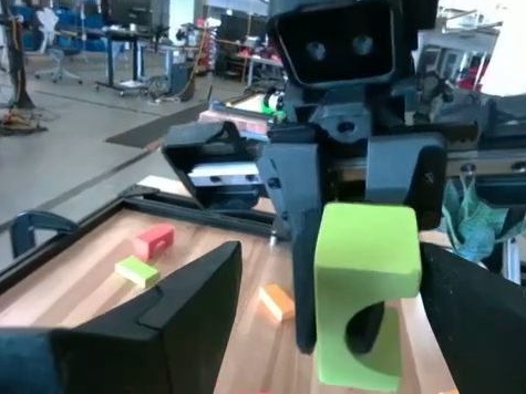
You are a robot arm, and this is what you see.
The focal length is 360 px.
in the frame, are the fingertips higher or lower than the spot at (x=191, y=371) In the frame, the fingertips appear higher than the spot at (x=191, y=371).
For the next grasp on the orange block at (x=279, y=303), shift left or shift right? Hmm, left.
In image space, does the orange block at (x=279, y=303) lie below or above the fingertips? The orange block at (x=279, y=303) appears below the fingertips in the shot.
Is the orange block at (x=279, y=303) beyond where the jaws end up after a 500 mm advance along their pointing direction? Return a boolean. False
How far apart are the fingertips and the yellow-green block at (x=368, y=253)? The fingertips are 1.2 cm from the yellow-green block at (x=368, y=253).
